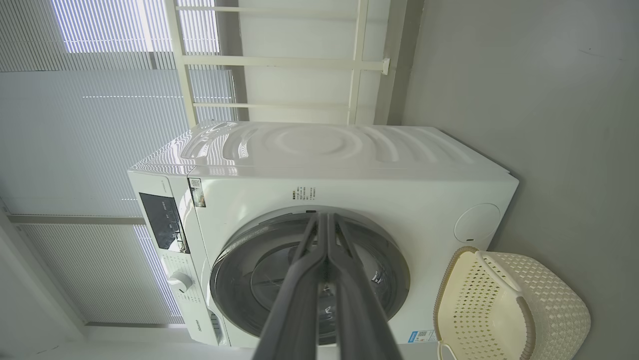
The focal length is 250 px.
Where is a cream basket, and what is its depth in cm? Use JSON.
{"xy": [508, 310], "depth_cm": 52.4}
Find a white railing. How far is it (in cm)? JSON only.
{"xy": [279, 60], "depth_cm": 101.8}
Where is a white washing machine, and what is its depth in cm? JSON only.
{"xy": [349, 165], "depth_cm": 50.7}
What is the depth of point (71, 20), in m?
1.111
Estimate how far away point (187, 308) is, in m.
0.664
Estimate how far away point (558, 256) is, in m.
0.410
